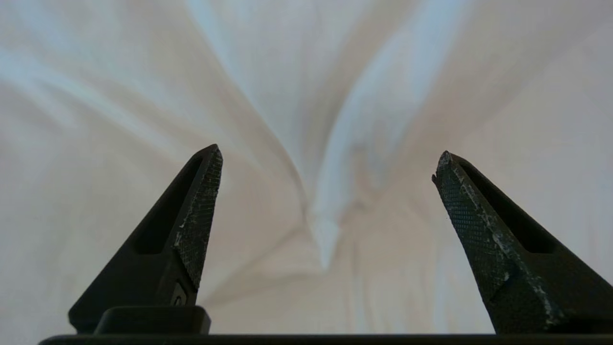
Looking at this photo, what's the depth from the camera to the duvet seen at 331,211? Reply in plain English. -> The range from the camera to the duvet seen at 331,211 is 241mm.
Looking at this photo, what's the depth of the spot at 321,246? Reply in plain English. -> The range from the camera to the spot at 321,246 is 240mm.
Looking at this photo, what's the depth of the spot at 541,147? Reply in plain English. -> The range from the camera to the spot at 541,147 is 250mm.
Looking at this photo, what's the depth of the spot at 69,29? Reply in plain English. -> The range from the camera to the spot at 69,29 is 145mm.
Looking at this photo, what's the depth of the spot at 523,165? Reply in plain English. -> The range from the camera to the spot at 523,165 is 249mm.
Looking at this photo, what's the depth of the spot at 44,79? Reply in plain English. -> The range from the camera to the spot at 44,79 is 146mm.
